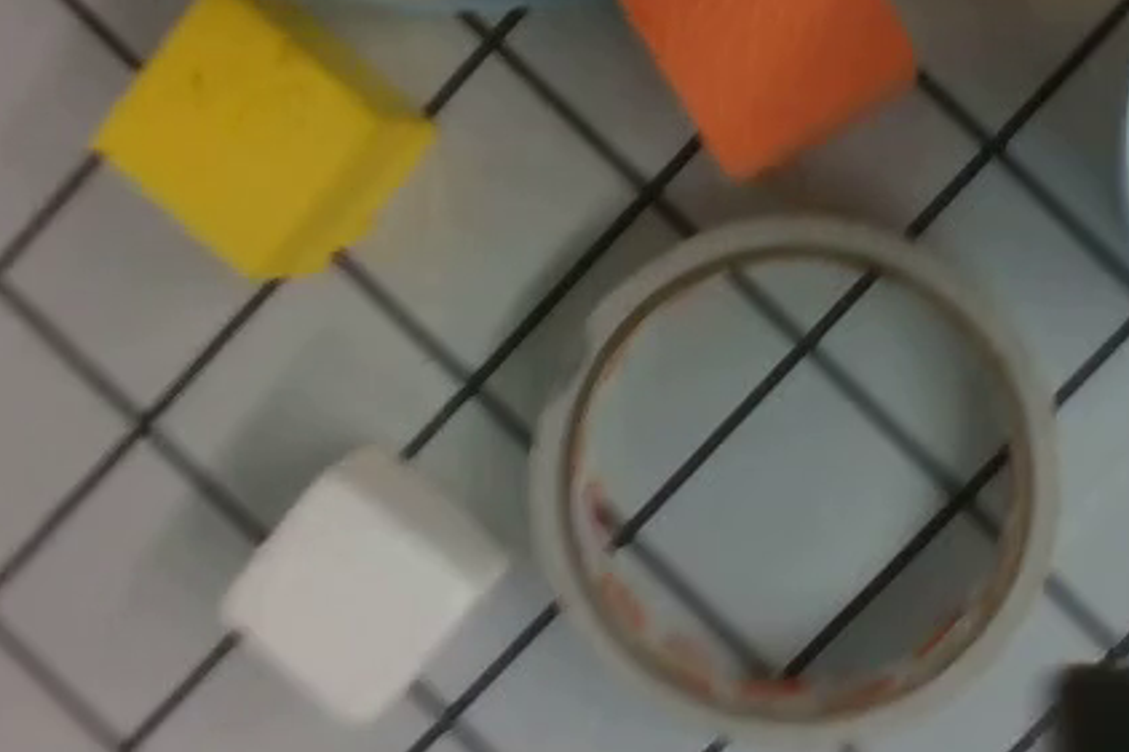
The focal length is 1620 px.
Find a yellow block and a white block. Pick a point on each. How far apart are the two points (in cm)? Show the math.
Yellow block: pixel (252, 129), depth ≈ 28.0 cm
White block: pixel (375, 566), depth ≈ 28.6 cm
Offset in the image plane ≈ 7.8 cm
Depth offset = 28.6 - 28.0 = 0.6 cm
Straight-line distance = sqrt(offset in the image plane^2 + depth offset^2) = sqrt(7.8^2 + 0.6^2) = 7.8 cm
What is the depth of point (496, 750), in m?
0.31
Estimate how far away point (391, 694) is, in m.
0.29
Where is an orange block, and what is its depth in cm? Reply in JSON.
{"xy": [763, 17], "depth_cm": 27.1}
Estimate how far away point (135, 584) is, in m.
0.30
